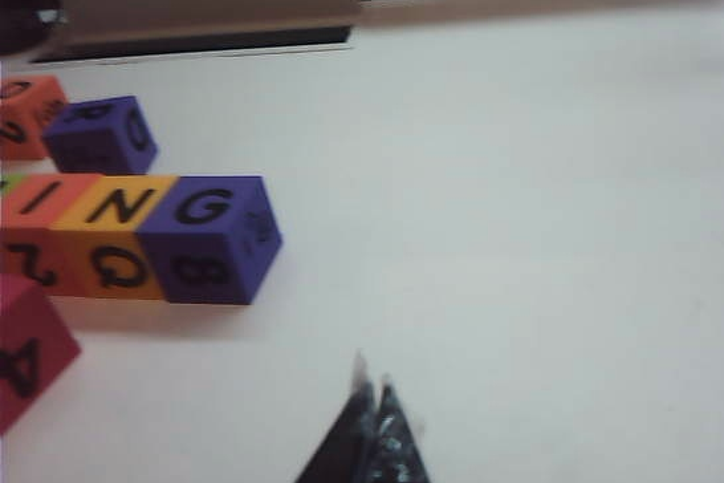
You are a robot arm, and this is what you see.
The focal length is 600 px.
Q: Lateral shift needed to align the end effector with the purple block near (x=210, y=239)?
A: Left 0.107 metres.
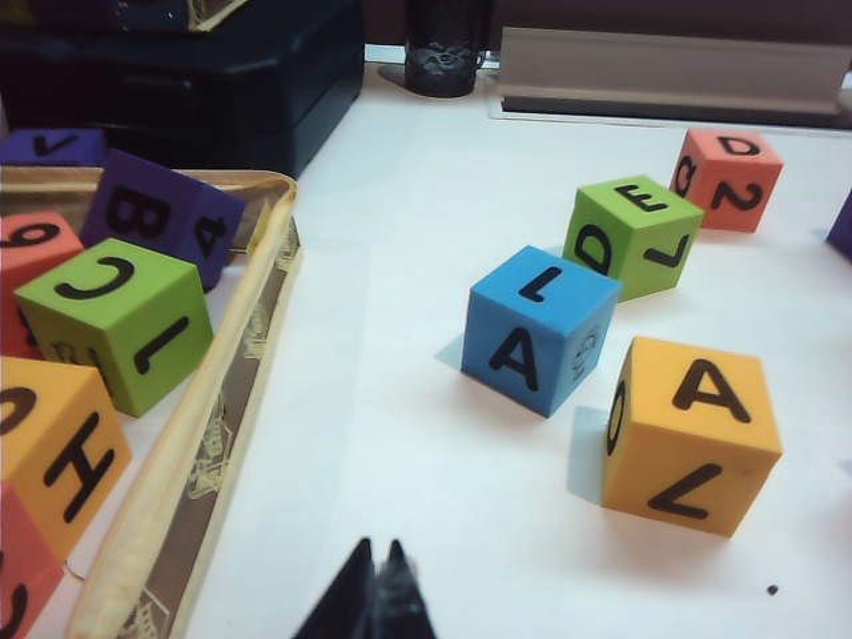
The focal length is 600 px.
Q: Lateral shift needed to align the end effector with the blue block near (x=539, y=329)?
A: Right 0.051 metres.
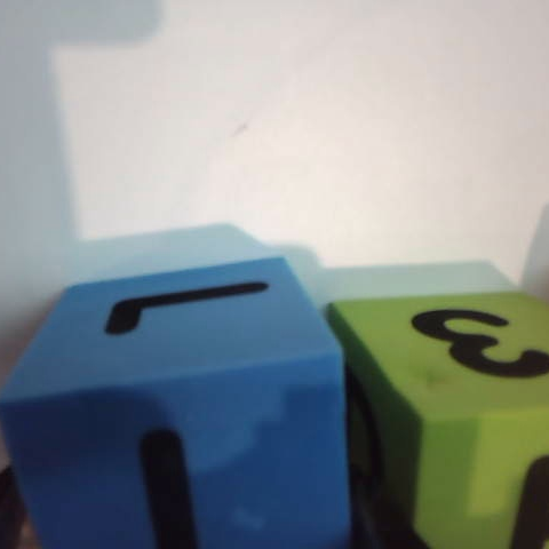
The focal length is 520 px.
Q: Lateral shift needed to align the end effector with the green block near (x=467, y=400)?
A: Right 0.046 metres.
